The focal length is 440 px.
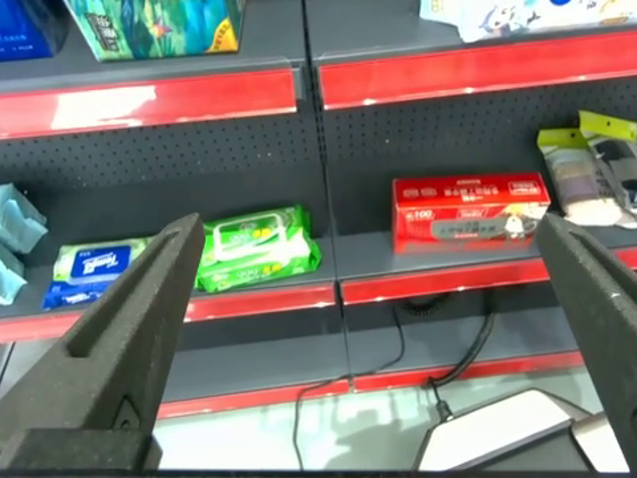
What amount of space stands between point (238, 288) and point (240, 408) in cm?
42.6

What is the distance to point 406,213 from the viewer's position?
1.918 feet

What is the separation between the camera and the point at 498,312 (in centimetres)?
91.6

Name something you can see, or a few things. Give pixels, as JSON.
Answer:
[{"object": "black cable", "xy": [401, 353]}]

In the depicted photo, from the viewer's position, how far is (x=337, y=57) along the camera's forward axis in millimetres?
363

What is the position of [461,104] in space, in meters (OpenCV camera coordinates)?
(0.245, -0.231, 0.724)

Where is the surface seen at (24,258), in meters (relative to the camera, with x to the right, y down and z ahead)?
(-0.478, 0.031, 0.723)

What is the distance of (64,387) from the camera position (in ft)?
0.249

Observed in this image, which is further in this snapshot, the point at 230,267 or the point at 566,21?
the point at 230,267

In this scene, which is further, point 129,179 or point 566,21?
point 129,179

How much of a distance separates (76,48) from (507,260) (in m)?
0.586

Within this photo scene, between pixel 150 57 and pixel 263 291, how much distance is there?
34.6 centimetres

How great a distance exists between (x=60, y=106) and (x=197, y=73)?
0.121 m

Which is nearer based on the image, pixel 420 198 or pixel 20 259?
pixel 420 198

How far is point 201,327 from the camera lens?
0.949 m

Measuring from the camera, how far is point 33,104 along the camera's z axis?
376 millimetres

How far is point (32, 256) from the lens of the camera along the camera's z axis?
2.372 feet

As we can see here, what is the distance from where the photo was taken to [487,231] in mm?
613
